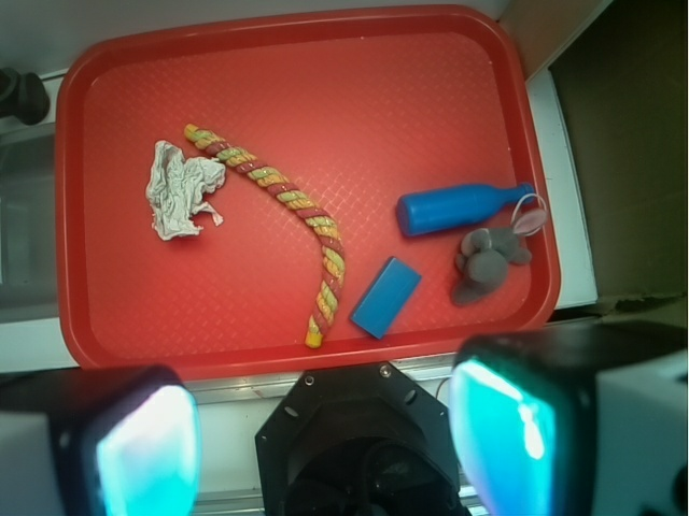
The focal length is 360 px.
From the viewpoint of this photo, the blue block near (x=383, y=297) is 0.281 m away.
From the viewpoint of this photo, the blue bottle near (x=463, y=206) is 0.275 m away.
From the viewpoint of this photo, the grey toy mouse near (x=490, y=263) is 0.267 m away.
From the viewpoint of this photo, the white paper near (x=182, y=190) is 0.275 m away.
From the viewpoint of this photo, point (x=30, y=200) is 0.298 m away.
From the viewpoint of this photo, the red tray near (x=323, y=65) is 0.306 m away.
